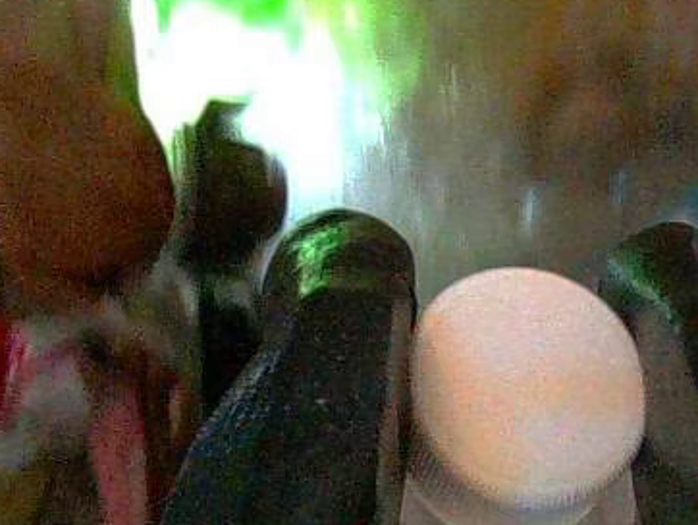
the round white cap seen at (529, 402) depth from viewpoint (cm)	7.7
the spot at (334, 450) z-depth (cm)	6.2
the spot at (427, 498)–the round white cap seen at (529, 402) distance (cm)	1.7
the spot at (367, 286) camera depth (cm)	8.1
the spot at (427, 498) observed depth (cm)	8.5
